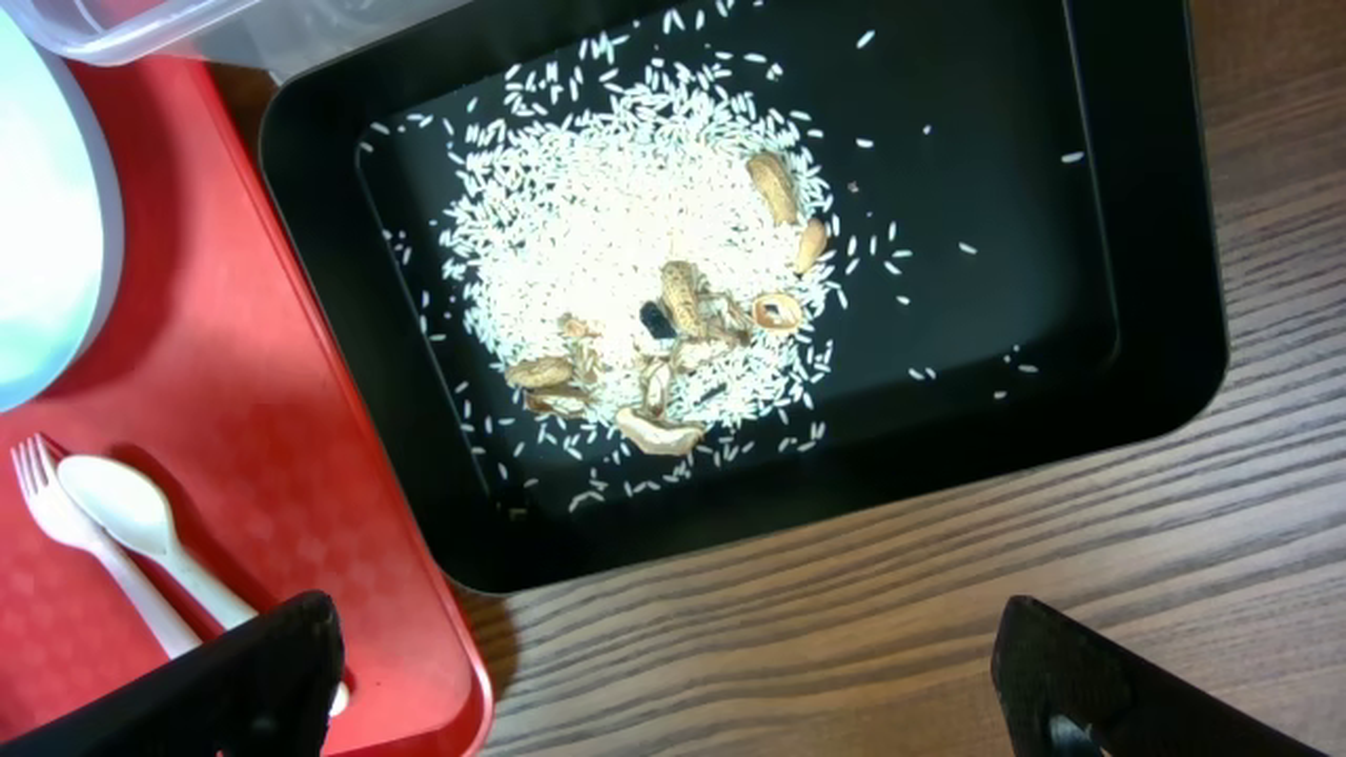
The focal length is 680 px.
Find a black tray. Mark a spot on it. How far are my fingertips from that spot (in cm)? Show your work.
Where the fingertips would meet: at (664, 627), depth ≈ 9.5 cm
Black tray: at (1094, 274), depth ≈ 23.6 cm
Ahead = object depth - fingertip depth = 23.6 - 9.5 = 14.1 cm
Right of the fingertips ≈ 14.9 cm
Down from the fingertips ≈ -7.1 cm
Distance = √(ahead² + right² + down²) = √(14.1² + 14.9² + (-7.1)²) = 21.7 cm
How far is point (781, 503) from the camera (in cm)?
25.2
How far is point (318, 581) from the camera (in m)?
0.30
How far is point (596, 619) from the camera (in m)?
0.29
